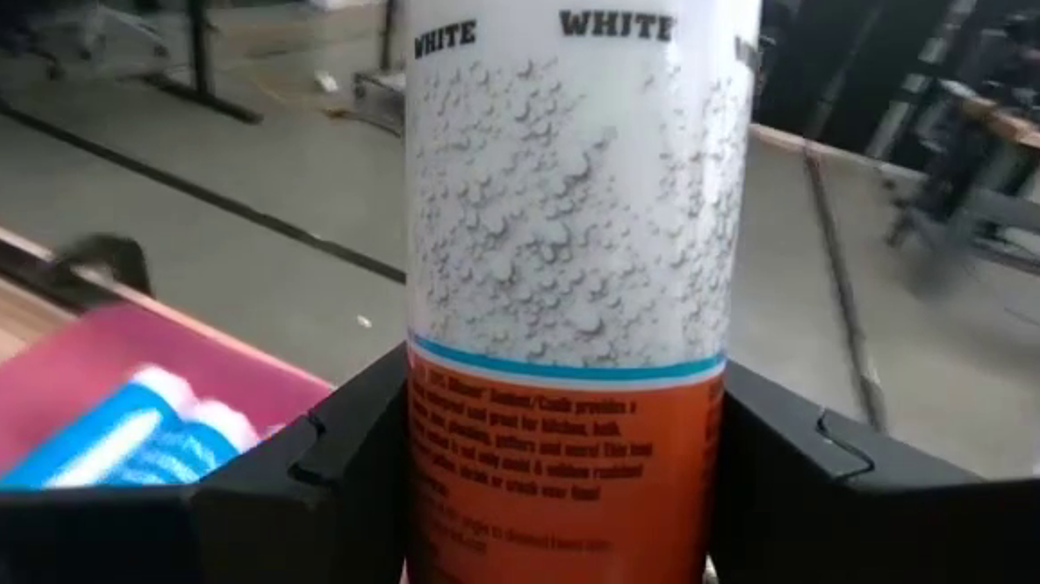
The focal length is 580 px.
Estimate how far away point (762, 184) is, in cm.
369.5
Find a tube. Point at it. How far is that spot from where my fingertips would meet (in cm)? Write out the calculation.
Where the fingertips would meet: at (553, 360), depth ≈ 10.9 cm
Tube: at (584, 53), depth ≈ 6.3 cm
Ahead = object depth - fingertip depth = 6.3 - 10.9 = -4.6 cm
Right of the fingertips ≈ -0.1 cm
Down from the fingertips ≈ -4.1 cm
Straight-line distance = √(ahead² + right² + down²) = √((-4.6)² + (-0.1)² + (-4.1)²) = 6.2 cm
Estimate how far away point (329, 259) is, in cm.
202.9
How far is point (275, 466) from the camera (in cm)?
6.0
